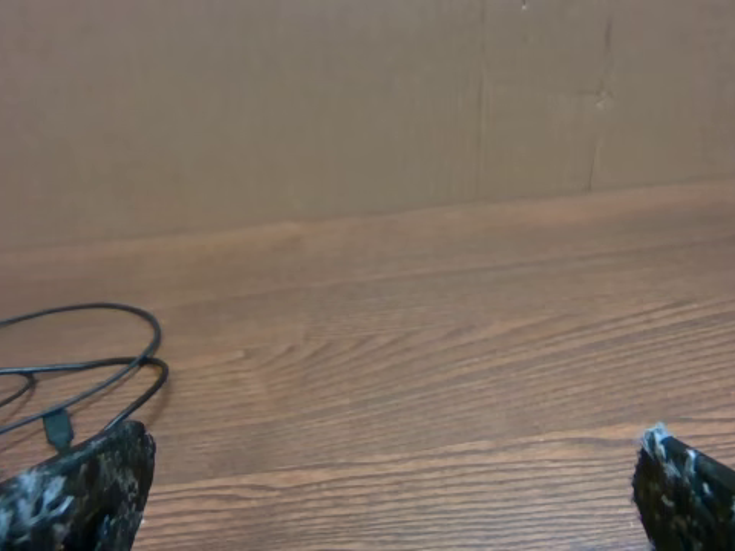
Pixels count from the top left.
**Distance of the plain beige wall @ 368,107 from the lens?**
56.5 centimetres

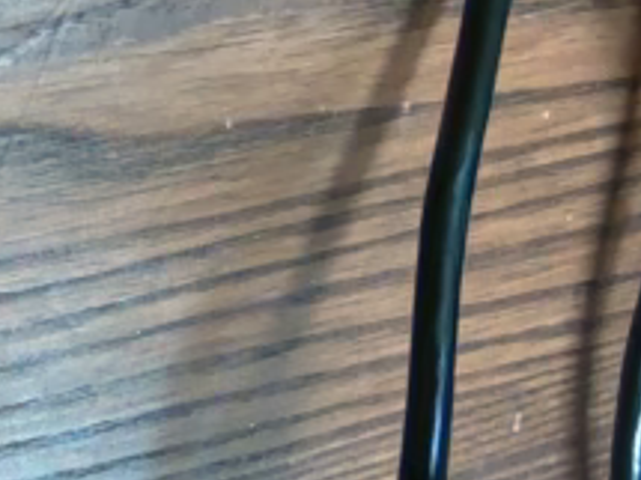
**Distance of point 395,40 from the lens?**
12.2 centimetres

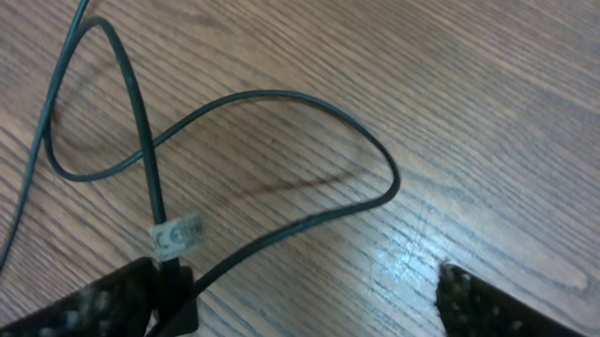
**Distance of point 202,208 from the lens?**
17.5 centimetres

